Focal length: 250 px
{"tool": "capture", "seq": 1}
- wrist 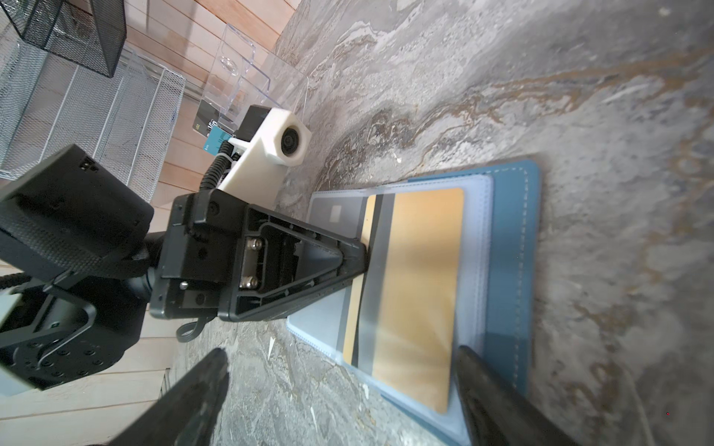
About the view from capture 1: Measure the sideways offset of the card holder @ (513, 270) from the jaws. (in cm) 6.3 centimetres to the right.
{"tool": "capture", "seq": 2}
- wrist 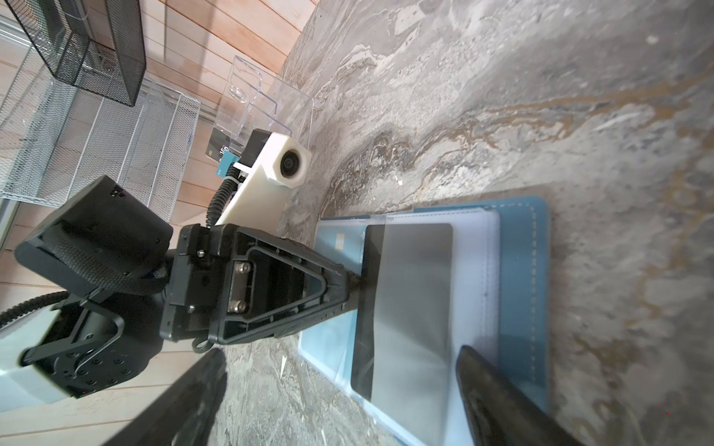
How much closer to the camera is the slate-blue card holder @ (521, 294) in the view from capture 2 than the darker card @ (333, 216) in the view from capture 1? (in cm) 8.6 centimetres.
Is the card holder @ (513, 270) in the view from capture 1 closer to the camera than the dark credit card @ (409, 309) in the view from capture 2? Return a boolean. True
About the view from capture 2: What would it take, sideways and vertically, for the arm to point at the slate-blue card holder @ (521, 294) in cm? 6.3 centimetres to the right, 2.8 centimetres up.
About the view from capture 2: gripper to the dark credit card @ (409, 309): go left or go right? Right.
